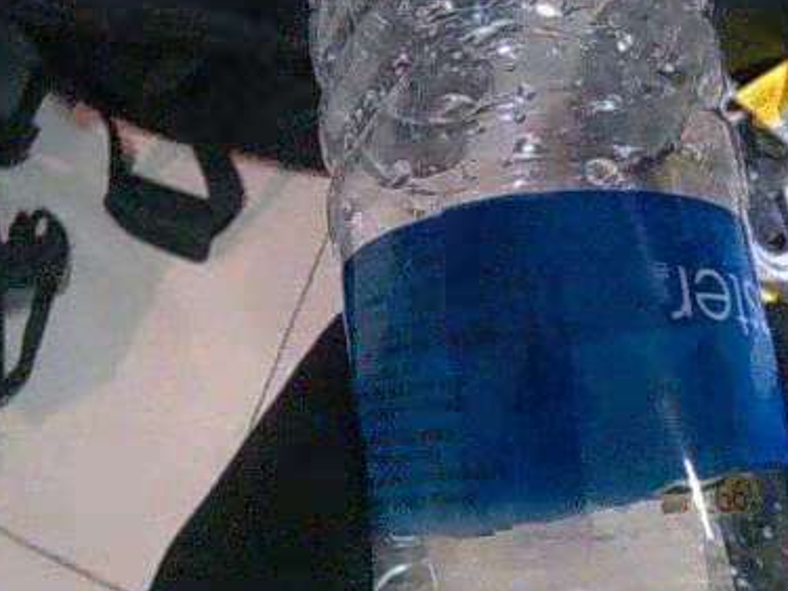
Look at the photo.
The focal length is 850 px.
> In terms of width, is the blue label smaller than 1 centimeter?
nope
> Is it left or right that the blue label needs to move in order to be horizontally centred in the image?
left
